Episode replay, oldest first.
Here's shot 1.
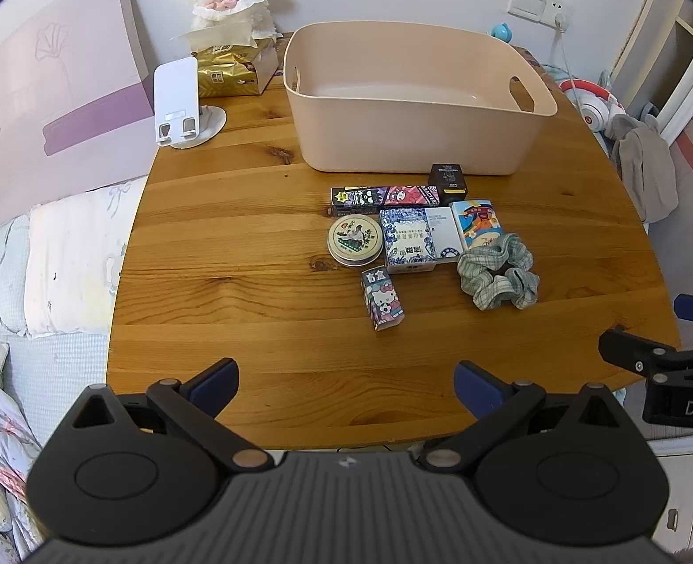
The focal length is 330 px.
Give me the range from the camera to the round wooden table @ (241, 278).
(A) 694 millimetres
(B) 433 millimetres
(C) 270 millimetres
(C)

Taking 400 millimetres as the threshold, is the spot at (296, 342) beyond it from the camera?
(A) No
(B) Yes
(A)

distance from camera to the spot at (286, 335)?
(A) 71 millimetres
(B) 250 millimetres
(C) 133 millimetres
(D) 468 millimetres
(B)

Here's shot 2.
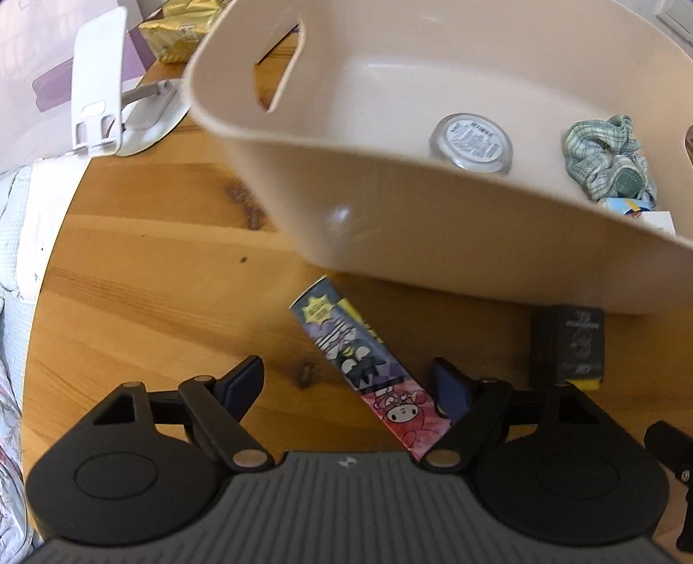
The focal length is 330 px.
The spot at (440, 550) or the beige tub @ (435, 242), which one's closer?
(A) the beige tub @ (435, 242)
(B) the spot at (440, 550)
(B)

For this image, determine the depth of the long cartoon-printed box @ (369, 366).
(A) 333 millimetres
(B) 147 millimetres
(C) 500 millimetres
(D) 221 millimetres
(B)

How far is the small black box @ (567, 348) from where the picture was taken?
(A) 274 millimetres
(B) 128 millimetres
(B)

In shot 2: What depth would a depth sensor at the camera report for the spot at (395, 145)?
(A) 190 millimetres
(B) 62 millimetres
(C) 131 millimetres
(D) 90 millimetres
(A)

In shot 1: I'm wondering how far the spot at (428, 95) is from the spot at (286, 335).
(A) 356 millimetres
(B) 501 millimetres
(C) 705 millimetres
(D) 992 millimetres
(A)

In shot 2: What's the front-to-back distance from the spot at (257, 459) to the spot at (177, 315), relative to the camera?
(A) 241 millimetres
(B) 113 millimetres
(B)

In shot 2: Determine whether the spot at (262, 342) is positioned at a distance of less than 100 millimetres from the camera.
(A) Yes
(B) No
(B)

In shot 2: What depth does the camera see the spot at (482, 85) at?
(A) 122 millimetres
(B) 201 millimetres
(B)

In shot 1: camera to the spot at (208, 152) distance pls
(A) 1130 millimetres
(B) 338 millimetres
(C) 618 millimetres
(B)

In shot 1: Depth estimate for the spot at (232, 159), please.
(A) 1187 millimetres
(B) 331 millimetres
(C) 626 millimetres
(B)

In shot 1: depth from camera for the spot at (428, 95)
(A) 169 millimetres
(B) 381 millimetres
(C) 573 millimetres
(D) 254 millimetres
(B)

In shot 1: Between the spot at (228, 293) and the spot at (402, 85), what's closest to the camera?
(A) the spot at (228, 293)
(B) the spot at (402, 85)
(A)

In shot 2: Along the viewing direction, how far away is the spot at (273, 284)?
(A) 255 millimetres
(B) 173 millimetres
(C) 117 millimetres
(B)

